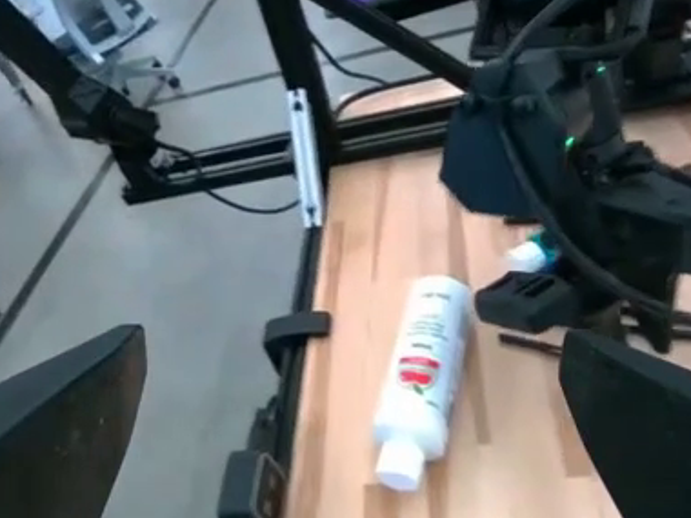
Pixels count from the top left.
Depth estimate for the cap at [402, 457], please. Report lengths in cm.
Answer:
37.1 cm
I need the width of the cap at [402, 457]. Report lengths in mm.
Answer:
30 mm
